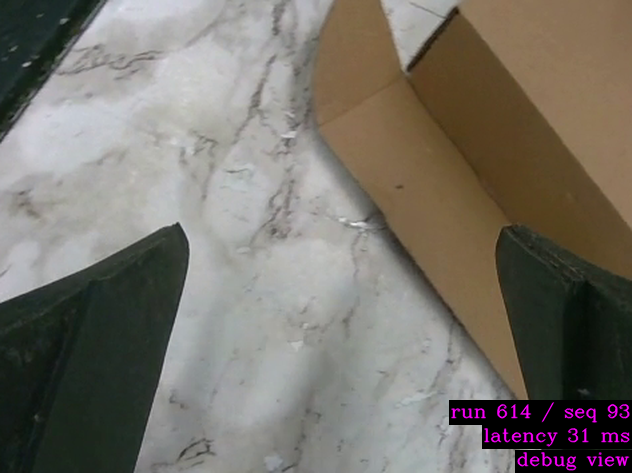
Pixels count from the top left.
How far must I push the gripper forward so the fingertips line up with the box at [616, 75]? Around 8.4 centimetres.
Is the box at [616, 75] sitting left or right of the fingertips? Right.
